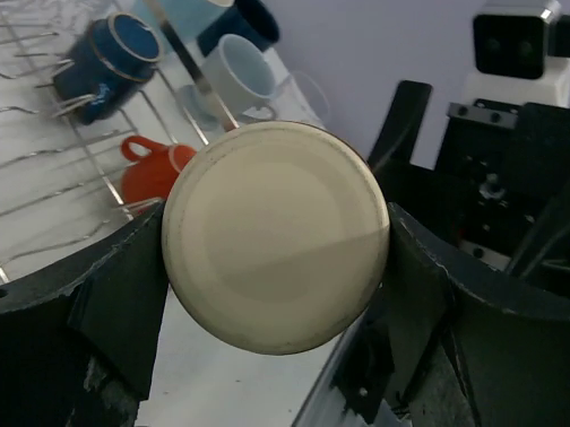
- Okay, and how long is the navy mug at pixel x=114, y=57, in millimeters?
- 86 mm.
